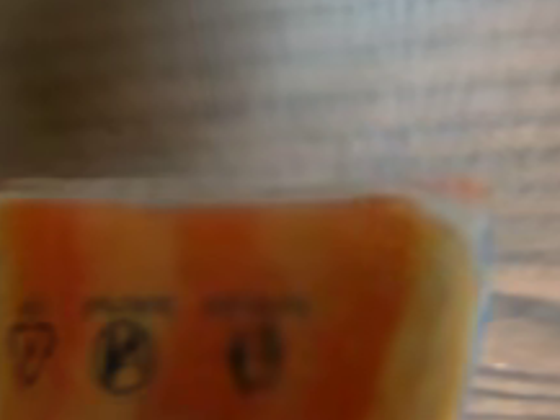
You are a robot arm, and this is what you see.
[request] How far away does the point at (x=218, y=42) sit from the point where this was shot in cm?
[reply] 14 cm
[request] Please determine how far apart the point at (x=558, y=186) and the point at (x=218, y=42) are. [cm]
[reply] 7 cm
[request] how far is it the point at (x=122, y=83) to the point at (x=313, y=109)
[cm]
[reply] 3 cm
